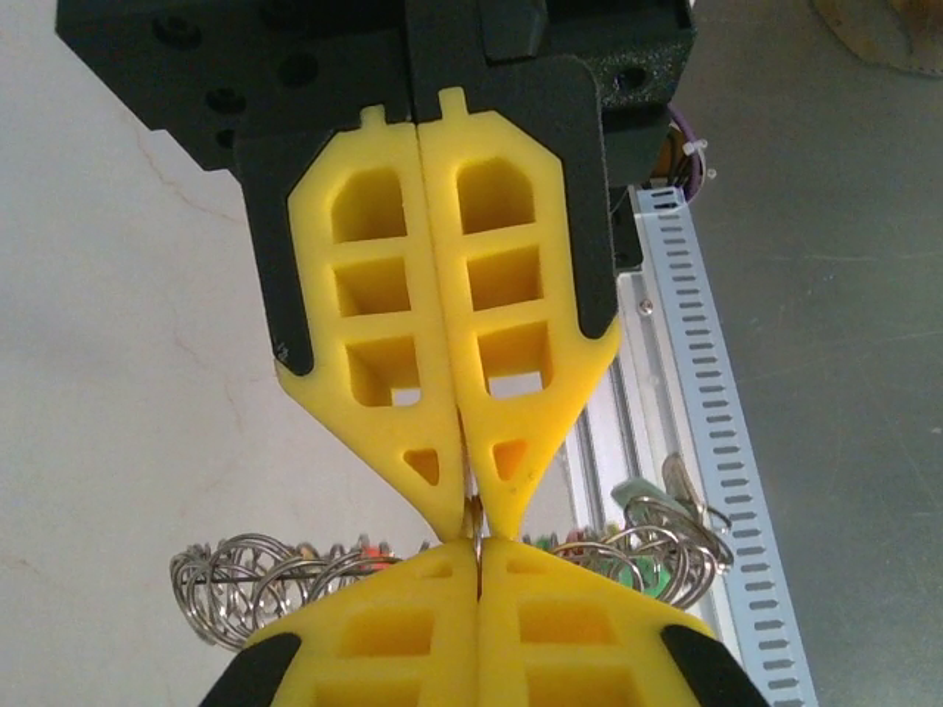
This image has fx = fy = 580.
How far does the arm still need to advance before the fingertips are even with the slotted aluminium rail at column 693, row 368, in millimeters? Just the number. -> 300
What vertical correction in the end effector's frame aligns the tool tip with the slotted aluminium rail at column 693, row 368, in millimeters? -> 118 down
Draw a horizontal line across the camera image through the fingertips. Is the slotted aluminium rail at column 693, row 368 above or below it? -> above
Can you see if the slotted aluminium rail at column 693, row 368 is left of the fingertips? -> no
